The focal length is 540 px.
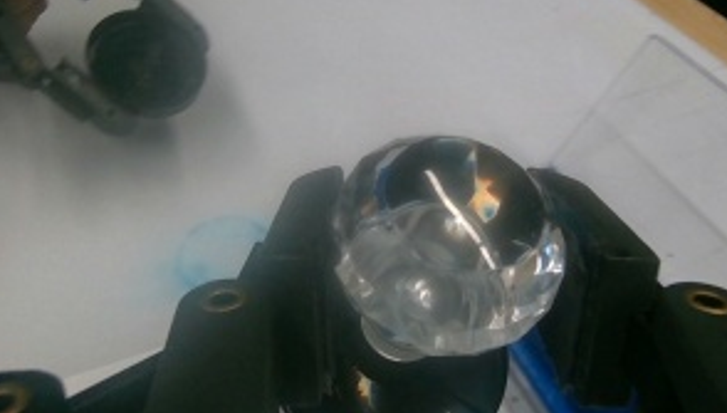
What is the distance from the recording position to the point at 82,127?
30.6cm

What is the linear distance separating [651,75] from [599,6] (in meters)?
0.228

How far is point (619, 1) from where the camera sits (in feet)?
1.456

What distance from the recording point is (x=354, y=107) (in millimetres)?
331

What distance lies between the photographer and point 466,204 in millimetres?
85

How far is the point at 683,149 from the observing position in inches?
9.56

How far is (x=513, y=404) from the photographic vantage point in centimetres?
22.0

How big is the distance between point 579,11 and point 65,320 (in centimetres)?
41.7

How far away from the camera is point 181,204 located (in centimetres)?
27.6

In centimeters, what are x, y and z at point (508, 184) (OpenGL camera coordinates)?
(2.4, 0.4, -8.7)

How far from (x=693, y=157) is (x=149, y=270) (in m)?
0.257

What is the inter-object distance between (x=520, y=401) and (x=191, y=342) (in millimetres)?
187

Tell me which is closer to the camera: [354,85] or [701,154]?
[701,154]

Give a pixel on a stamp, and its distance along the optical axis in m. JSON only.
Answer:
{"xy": [441, 236], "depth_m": 0.083}

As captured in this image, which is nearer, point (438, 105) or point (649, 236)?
point (649, 236)

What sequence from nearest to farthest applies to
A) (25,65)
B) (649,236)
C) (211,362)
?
(211,362) < (25,65) < (649,236)

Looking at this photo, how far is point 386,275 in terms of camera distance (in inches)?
3.27

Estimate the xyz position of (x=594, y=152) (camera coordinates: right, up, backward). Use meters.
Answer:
(0.141, 0.033, -0.319)
